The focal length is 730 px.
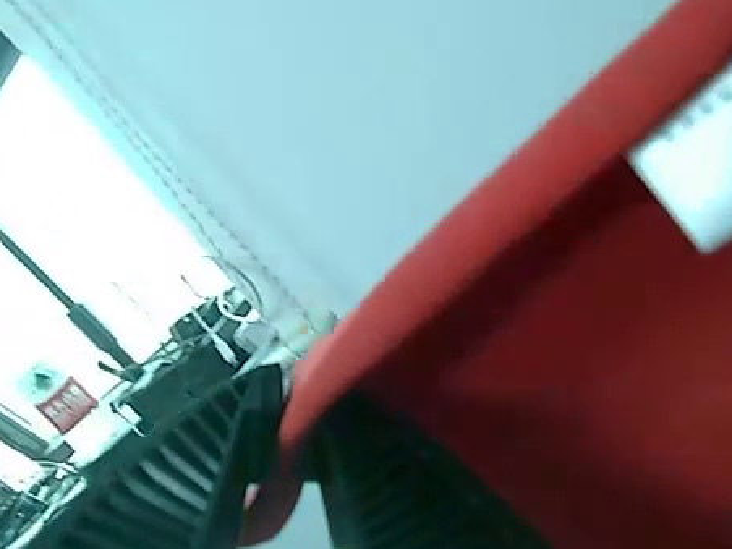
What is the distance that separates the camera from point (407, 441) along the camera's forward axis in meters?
0.111

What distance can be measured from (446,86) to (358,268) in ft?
0.505

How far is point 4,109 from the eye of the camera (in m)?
1.386

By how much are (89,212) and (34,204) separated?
128 millimetres

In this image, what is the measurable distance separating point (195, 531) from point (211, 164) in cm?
48.9

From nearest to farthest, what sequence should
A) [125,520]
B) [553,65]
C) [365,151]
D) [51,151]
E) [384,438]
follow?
[125,520], [384,438], [553,65], [365,151], [51,151]

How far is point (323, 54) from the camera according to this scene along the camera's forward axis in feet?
1.613

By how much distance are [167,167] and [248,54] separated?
0.389 feet

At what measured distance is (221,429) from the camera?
4.36 inches

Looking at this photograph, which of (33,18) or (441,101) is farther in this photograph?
(33,18)

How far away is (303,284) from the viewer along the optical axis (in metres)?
0.580

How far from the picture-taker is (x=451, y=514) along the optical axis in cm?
9.5

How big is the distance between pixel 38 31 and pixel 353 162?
0.268 m

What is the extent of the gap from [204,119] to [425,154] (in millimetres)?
169

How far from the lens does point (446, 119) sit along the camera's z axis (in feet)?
1.591

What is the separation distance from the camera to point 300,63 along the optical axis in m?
0.500

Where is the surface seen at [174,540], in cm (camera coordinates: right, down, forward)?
(-2.4, 3.3, 9.0)

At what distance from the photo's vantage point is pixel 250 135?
1.755 ft

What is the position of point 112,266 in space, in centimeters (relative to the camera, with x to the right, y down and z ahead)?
(-51.0, -1.6, 145.1)

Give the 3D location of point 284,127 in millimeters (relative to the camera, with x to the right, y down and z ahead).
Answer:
(-59, -107, 524)

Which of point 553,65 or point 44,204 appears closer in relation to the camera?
point 553,65

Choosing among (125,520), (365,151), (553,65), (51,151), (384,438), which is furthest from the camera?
(51,151)

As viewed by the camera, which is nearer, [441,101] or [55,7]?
[441,101]
